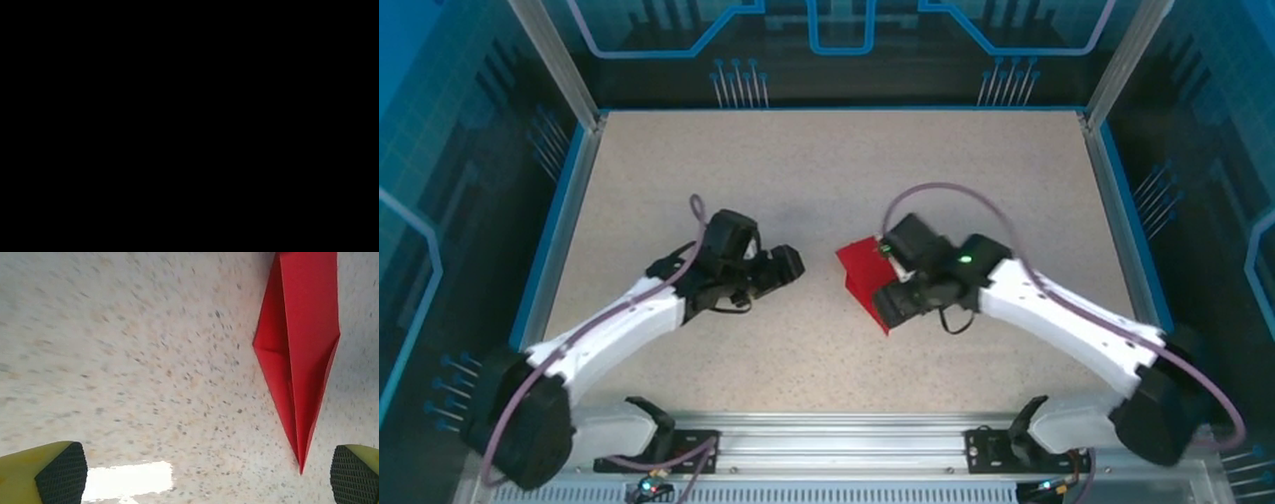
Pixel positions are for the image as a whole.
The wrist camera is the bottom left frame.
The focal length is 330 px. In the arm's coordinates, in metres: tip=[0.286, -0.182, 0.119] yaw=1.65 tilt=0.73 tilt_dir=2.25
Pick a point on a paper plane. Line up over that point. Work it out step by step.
Paper plane: pixel (298, 347)
Where the gripper would land: (93, 385)
Error right in the picture ≈ 0.145 m
Error up in the picture ≈ 0.014 m
Picture right, in the arm's axes = (cos(yaw), sin(yaw)) = (cos(1.65), sin(1.65)) = (-0.079, 0.997)
Picture up, in the arm's axes = (-sin(yaw), cos(yaw)) = (-0.997, -0.079)
Move = error right · picture right + error up · picture up = 0.145 · (-0.079, 0.997) + 0.014 · (-0.997, -0.079) = (-0.025, 0.143) m
Target = tip + move = (0.286, -0.182) + (-0.025, 0.143) = (0.261, -0.039) m
Length of the move = √((-0.025)² + 0.143²) = 0.145 m
Lined up already (within 0.02 m)? 0.145 ≥ 0.02, so no
